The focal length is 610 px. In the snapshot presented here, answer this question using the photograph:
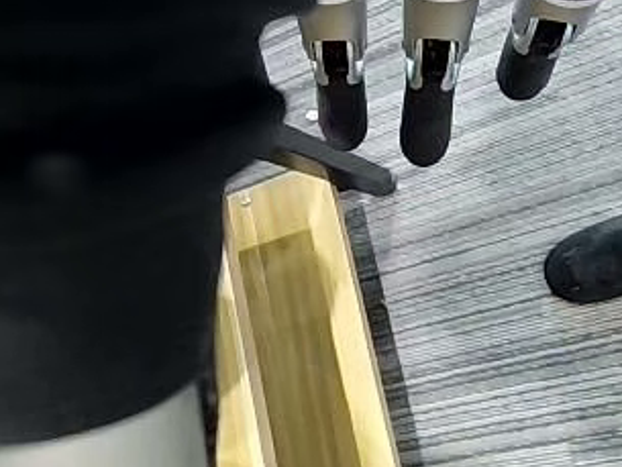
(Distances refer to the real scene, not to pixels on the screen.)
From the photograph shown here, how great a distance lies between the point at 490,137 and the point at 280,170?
20.0 centimetres

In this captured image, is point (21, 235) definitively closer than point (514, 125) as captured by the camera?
Yes

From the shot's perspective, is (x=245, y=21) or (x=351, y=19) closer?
(x=245, y=21)

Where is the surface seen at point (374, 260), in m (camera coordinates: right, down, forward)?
(0.064, 0.027, 0.617)

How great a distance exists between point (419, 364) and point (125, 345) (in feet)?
1.825

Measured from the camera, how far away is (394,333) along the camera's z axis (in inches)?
23.70

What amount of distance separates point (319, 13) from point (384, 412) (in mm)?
429

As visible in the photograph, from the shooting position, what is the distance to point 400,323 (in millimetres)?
600

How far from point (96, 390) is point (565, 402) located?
535mm

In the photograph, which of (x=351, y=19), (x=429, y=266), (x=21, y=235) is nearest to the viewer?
(x=21, y=235)

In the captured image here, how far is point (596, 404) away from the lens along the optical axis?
0.506 metres

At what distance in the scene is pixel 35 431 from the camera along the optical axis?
57 mm

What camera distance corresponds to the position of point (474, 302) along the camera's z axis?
1.848 feet

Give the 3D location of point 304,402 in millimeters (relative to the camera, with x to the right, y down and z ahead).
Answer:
(-4, 141, 532)

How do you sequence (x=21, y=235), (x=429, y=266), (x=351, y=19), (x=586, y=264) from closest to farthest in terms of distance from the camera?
(x=21, y=235) → (x=351, y=19) → (x=586, y=264) → (x=429, y=266)

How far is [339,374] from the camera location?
1.711ft

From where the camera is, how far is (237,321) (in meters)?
0.390

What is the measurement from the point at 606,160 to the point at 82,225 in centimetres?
53.5

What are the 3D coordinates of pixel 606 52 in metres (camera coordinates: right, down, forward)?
(0.261, -0.160, 0.507)

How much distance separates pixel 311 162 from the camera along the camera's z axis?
487mm

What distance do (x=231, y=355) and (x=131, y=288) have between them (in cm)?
33.9

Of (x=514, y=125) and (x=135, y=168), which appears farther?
(x=514, y=125)

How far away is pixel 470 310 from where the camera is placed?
56.4 cm
